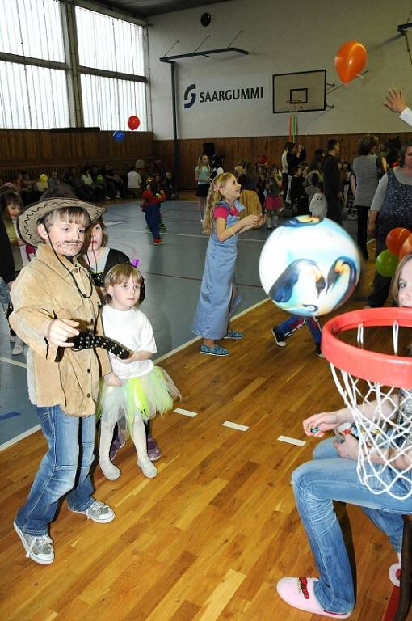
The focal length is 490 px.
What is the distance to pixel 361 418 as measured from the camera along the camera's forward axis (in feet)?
5.53

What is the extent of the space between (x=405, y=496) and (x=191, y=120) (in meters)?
21.1

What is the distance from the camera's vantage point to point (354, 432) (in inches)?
72.3

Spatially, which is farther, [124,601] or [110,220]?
[110,220]

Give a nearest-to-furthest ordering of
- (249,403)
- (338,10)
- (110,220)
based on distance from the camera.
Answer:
(249,403)
(110,220)
(338,10)

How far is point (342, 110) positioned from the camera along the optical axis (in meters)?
17.2

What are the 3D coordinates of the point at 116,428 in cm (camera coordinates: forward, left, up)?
(315, 57, -76)

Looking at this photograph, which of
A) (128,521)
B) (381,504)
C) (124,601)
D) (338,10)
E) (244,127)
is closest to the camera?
(381,504)

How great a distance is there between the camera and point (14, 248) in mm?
9617

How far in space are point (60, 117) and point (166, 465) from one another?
709 inches

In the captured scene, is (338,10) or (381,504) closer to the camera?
(381,504)

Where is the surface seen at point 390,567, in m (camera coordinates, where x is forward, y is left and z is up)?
(2.24, -0.84, -1.17)

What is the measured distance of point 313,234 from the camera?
1771mm

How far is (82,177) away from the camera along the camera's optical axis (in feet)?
57.5

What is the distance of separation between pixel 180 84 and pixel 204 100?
144cm

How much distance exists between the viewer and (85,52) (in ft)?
60.8

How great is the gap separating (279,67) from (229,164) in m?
4.03

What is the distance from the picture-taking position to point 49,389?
2.14 m

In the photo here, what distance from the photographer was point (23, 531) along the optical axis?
2354mm

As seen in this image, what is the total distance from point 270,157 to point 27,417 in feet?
57.3

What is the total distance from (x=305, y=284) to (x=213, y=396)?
7.62 feet

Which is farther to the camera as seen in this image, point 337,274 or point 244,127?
point 244,127

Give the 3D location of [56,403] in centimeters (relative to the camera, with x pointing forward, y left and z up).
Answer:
(214, 65, -41)
